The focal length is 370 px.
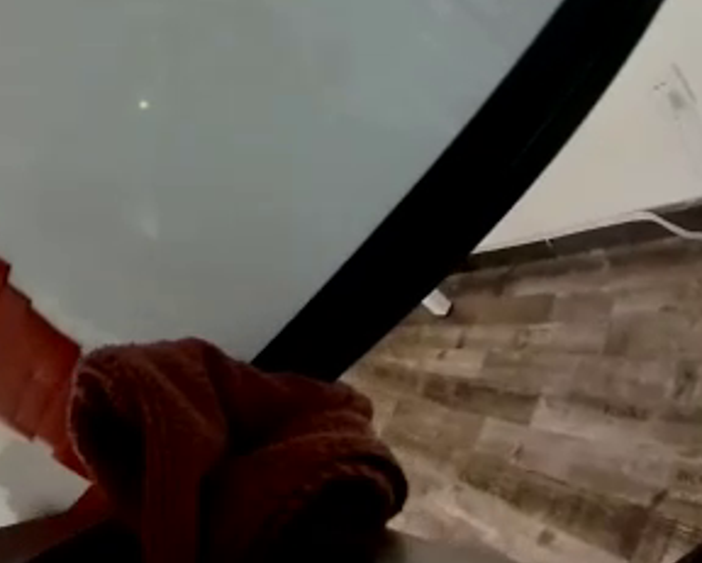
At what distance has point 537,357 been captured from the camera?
3.316ft

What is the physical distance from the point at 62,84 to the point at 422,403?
3.980ft

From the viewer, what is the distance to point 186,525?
0.06m

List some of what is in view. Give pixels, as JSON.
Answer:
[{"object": "cloth", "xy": [230, 442]}]

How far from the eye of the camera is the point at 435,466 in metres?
0.99

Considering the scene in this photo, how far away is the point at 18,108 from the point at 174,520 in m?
0.11

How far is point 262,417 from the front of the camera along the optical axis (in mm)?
89

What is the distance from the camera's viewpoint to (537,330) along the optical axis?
3.483 feet

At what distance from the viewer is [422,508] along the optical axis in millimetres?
928

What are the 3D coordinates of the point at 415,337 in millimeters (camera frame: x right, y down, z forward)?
(231, 194, 1367)

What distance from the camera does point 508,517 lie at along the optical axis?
777 mm

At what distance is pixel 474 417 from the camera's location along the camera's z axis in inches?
40.18

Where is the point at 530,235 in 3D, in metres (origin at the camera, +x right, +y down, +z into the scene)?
(0.536, -0.138, 1.152)
